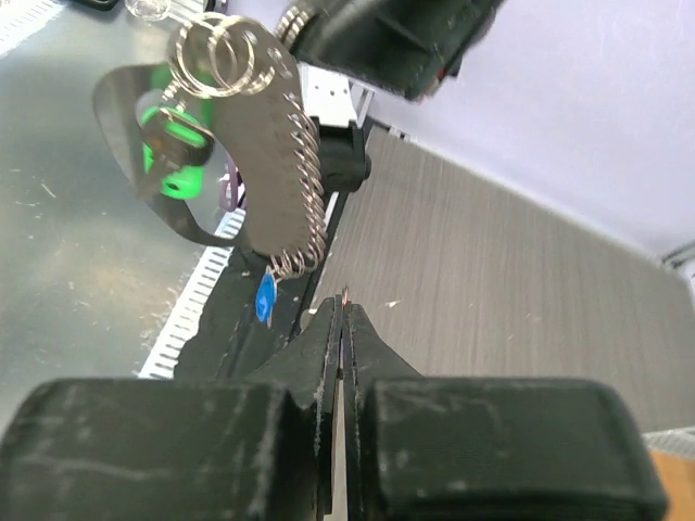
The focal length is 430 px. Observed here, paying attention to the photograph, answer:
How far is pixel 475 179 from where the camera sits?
0.747 meters

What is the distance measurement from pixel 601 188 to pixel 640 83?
21.4 cm

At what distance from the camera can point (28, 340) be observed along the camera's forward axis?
0.390m

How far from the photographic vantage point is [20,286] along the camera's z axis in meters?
0.409

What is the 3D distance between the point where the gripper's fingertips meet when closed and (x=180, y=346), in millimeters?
341

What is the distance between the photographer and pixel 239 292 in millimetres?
485

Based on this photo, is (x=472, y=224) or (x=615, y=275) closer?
(x=472, y=224)

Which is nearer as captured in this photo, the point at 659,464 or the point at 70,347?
the point at 70,347

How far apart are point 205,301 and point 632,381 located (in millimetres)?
630

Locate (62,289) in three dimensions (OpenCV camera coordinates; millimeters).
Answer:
(-287, 29, 421)

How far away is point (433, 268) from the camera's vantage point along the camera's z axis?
61.3 cm

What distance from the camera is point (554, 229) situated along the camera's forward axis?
75.7cm

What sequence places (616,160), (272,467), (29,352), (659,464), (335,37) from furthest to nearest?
(616,160), (659,464), (29,352), (335,37), (272,467)

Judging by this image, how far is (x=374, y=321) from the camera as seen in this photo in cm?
53.4

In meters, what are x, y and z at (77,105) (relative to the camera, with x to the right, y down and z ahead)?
(-0.343, -0.195, 0.532)

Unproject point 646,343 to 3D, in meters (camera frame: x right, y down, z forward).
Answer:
(0.491, 0.138, 0.694)

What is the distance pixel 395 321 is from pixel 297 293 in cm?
13.2

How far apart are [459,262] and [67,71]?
0.598 m

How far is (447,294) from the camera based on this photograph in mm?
598

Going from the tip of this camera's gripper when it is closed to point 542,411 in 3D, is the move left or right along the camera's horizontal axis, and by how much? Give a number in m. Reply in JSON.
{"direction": "right", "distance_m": 0.018}

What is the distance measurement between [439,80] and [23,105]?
0.534 metres

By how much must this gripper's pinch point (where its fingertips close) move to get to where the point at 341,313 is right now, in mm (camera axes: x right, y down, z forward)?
(0, -2, -19)

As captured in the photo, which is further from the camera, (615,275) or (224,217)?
(615,275)

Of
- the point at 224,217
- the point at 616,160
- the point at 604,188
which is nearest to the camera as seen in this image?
the point at 224,217

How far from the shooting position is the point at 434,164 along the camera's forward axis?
0.729 meters

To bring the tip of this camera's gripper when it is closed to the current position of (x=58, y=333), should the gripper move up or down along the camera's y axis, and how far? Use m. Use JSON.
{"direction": "down", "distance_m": 0.052}

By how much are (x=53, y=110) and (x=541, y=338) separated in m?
0.717
